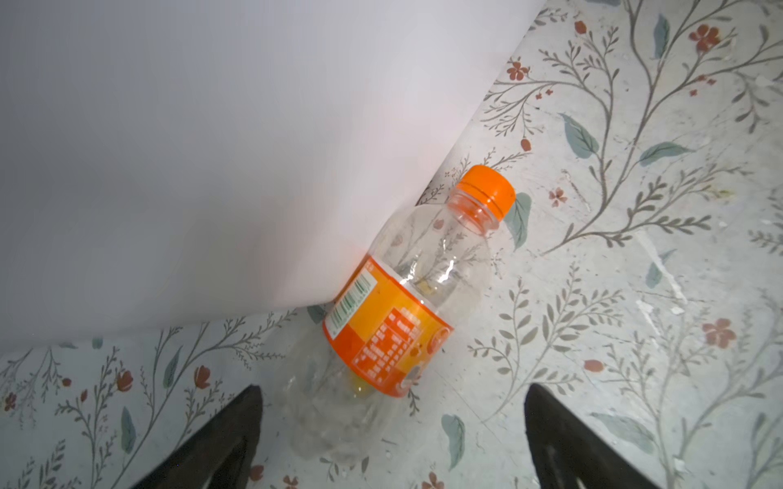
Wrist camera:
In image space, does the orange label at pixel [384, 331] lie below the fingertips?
no
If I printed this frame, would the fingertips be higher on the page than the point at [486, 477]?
yes
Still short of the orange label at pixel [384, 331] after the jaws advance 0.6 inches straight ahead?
yes
